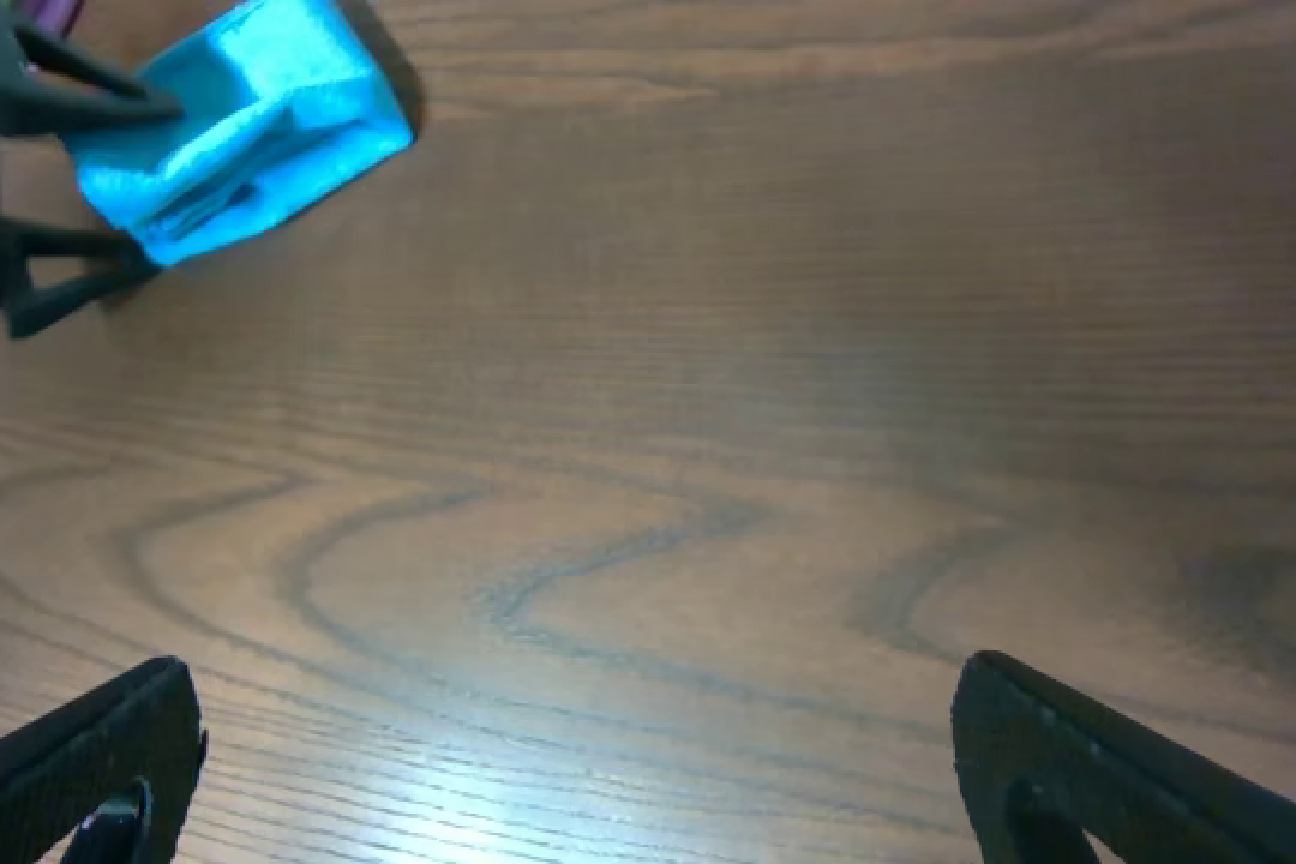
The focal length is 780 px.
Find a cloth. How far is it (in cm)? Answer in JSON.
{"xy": [195, 181], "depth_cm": 34.7}
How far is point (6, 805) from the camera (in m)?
0.068
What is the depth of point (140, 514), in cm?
36.5
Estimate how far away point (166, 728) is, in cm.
9.1
